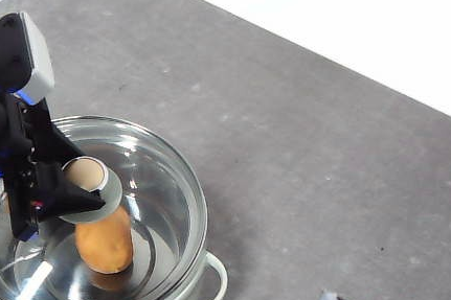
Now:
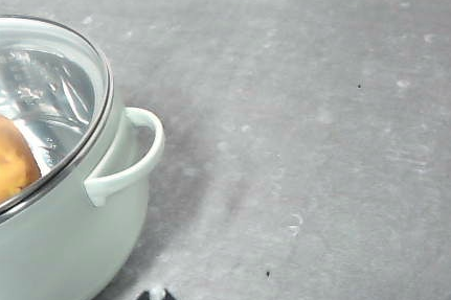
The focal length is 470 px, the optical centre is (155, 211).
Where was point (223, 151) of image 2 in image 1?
[262, 264]
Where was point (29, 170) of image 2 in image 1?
[128, 257]
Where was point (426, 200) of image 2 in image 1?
out of view
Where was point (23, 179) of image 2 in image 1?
[123, 262]
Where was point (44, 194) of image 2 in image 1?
out of view
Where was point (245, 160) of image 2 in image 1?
[275, 280]
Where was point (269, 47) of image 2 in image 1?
[329, 181]
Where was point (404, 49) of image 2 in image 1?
[429, 229]
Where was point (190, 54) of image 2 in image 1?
[267, 161]
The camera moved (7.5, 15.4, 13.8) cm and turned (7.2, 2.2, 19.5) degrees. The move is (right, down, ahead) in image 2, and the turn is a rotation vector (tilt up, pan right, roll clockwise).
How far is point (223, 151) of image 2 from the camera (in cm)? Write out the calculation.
In image 1: (262, 264)
Lens distortion: small
Without the rotation = (262, 264) rotated by (-7.2, -2.2, -19.5) degrees = (267, 287)
Parallax in y = 287 - 151 = 136 px
Pixels from centre = 287 - 211 = 76 px
Depth = (focal length * move down - pixels from centre * move ahead) / parallax = (470 * 15.4 - 76 * 13.8) / 136 = (7238 - 1048.8) / 136 = 6189.2 / 136 = 45.5 cm
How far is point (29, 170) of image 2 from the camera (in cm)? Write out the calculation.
In image 1: (128, 257)
Lens distortion: small
Without the rotation = (128, 257) rotated by (-7.2, -2.2, -19.5) degrees = (137, 326)
Parallax in y = 326 - 170 = 156 px
Pixels from centre = 326 - 211 = 115 px
Depth = (focal length * move down - pixels from centre * move ahead) / parallax = (470 * 15.4 - 115 * 13.8) / 156 = (7238 - 1587) / 156 = 5651 / 156 = 36.2 cm
